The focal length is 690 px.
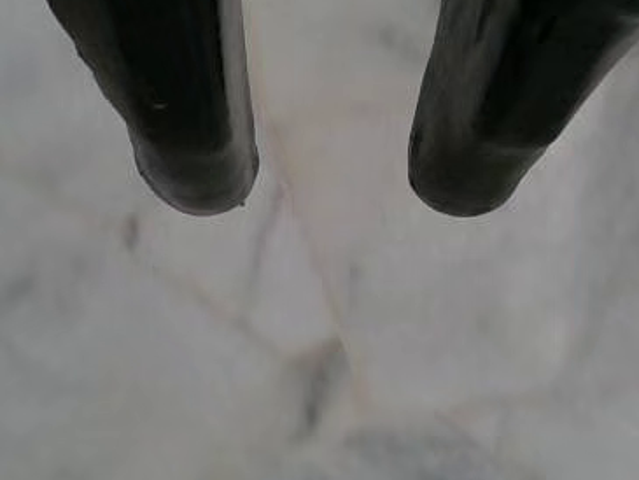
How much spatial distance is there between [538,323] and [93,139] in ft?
1.540

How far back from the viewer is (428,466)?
0.735m

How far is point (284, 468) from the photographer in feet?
2.452

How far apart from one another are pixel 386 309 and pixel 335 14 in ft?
0.933

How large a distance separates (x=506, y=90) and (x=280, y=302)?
631mm

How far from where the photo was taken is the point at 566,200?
2.158 ft

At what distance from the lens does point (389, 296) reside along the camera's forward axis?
2.252ft

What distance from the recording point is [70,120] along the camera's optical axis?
650 mm

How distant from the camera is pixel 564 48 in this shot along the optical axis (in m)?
0.062

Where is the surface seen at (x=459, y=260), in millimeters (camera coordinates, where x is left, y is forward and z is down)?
(-137, 675, 20)

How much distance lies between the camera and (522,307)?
2.250ft

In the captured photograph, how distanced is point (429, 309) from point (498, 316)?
0.069 metres

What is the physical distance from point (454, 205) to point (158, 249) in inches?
24.17

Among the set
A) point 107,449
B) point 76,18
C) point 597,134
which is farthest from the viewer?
point 107,449

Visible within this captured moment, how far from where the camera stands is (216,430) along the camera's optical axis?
0.744 m

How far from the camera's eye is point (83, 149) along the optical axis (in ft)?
2.158

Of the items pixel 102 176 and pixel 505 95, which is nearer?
pixel 505 95

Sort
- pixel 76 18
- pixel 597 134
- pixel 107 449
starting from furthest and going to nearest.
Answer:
pixel 107 449
pixel 597 134
pixel 76 18

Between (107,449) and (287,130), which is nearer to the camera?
(287,130)

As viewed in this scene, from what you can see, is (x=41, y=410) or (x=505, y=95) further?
(x=41, y=410)

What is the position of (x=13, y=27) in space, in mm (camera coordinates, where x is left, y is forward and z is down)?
(279, 628, -194)

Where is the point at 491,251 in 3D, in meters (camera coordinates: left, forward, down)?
(-0.167, 0.673, 0.011)

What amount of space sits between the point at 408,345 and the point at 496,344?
0.290ft
